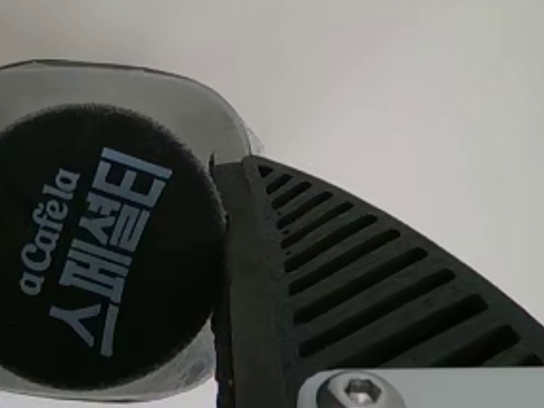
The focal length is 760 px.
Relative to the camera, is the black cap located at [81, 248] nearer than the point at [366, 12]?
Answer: yes
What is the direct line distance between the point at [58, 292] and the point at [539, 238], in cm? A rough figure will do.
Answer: roughly 25 cm
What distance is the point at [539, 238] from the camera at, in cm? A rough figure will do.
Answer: roughly 31 cm
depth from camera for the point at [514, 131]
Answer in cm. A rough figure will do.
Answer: roughly 31 cm
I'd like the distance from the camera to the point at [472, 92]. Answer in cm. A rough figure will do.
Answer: roughly 31 cm
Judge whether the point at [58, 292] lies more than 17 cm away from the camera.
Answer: no
